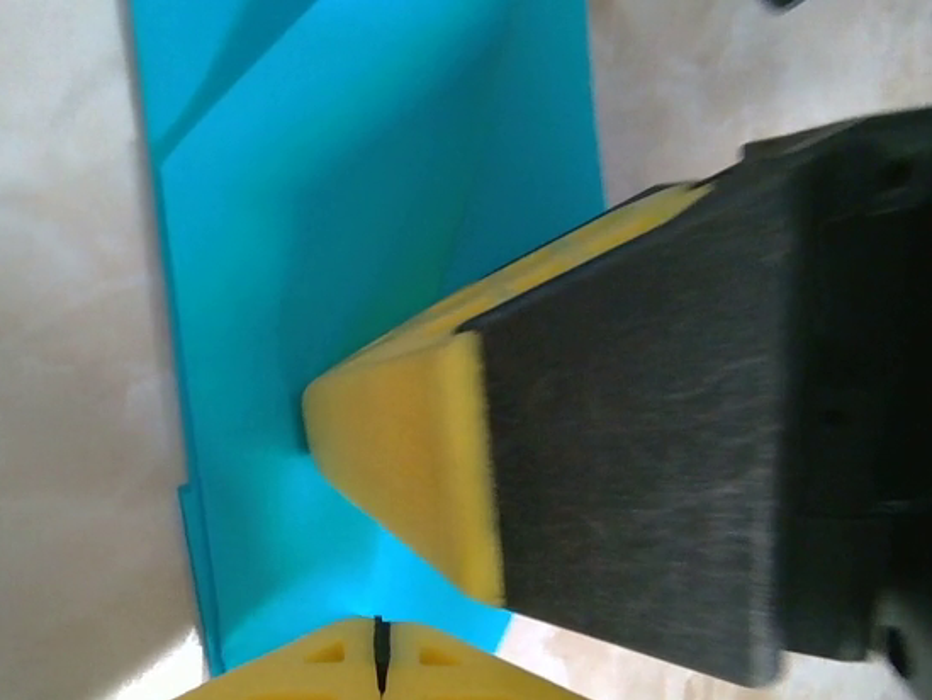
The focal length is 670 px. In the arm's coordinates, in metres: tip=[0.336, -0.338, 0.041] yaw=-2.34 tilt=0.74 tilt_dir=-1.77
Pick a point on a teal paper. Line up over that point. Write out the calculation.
Teal paper: at (360, 153)
Spot straight below the gripper: (297, 607)
Error right in the image ≈ 0.010 m
Error up in the image ≈ 0.076 m
Image right, in the arm's axes = (cos(yaw), sin(yaw)) = (cos(-2.34), sin(-2.34)) = (-0.696, -0.718)
Image up, in the arm's axes = (-sin(yaw), cos(yaw)) = (0.718, -0.696)
Move = error right × image right + error up × image up = 0.010 × (-0.696, -0.718) + 0.076 × (0.718, -0.696) = (0.048, -0.060) m
Target = tip + move = (0.336, -0.338) + (0.048, -0.060) = (0.384, -0.398) m
Distance to move = √(0.048² + (-0.060)²) = 0.077 m
Lined up to begin with (within 0.02 m)? 0.077 ≥ 0.02, so no
